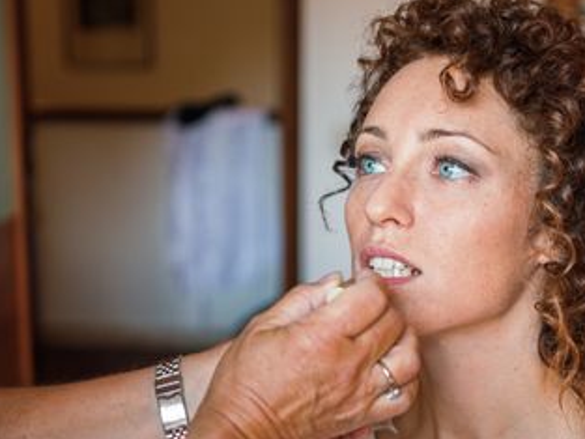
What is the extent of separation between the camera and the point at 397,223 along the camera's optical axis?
139 cm

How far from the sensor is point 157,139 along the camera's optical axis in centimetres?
582

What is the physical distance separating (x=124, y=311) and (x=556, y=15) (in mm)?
4623

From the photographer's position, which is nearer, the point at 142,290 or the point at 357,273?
the point at 357,273

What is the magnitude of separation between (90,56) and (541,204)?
4910 mm

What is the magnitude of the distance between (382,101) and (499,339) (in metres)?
0.34

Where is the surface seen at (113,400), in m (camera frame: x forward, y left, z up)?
(1.41, 0.22, -0.22)

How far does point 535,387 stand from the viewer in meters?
1.48

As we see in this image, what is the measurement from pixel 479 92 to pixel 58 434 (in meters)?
0.66

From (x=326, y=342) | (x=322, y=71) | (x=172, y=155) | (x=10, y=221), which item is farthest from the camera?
(x=172, y=155)

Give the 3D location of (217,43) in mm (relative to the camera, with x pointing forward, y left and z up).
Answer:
(6082, 385, 912)

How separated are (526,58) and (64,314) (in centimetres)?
475

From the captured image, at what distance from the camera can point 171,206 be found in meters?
5.47

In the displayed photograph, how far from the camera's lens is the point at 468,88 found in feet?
4.66

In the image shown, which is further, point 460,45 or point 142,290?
point 142,290

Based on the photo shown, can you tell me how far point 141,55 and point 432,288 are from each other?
4.87m

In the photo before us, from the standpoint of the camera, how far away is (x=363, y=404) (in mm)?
1220

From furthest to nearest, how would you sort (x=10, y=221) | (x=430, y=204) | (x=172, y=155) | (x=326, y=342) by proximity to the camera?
(x=172, y=155) > (x=10, y=221) > (x=430, y=204) > (x=326, y=342)

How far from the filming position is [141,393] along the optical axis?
141cm

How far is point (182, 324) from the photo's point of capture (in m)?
5.84

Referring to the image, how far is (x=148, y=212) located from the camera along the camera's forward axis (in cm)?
582

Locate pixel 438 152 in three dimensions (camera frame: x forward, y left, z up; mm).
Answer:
(1412, -179, 83)
